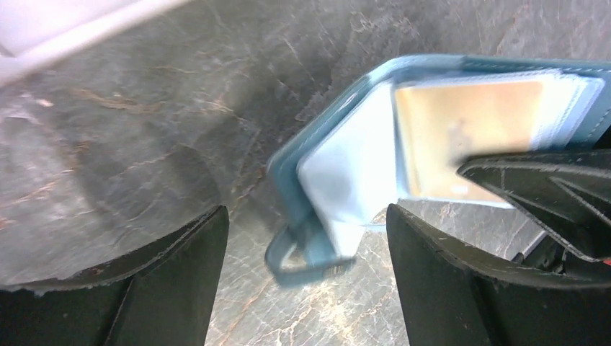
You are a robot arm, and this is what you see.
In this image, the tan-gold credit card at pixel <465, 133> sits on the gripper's right.
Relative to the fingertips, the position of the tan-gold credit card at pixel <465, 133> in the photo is higher.
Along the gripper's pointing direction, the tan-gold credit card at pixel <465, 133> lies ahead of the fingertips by 20 mm.
